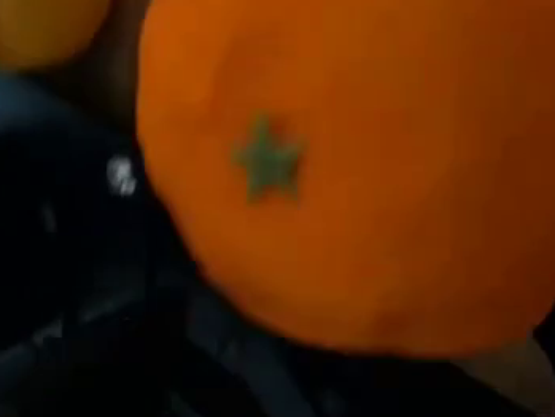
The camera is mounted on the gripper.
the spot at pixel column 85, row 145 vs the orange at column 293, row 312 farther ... spot at pixel column 85, row 145
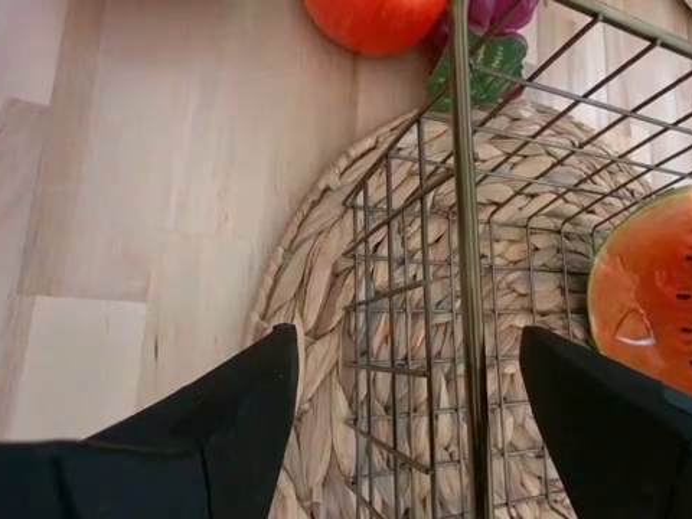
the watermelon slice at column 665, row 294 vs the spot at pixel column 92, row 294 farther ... watermelon slice at column 665, row 294
